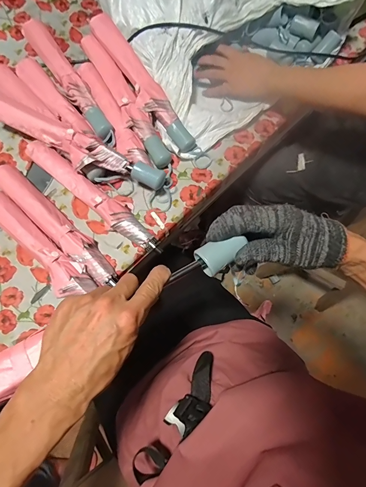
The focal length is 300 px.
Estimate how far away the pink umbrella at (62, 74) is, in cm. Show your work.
Edge pixels: (27, 21), (111, 143)
Physical span: about 31.7 cm
Apparent span = sqrt((111 - 27)^2 + (143 - 21)^2) = 148 px
Depth = focal length * physical span / apparent span = 300 * 31.7 / 148 = 64.3 cm
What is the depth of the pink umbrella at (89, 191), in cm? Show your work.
Edge pixels: (31, 143), (153, 249)
Physical span: about 31.0 cm
Apparent span = sqrt((153 - 31)^2 + (249 - 143)^2) = 162 px
Depth = focal length * physical span / apparent span = 300 * 31.0 / 162 = 57.4 cm
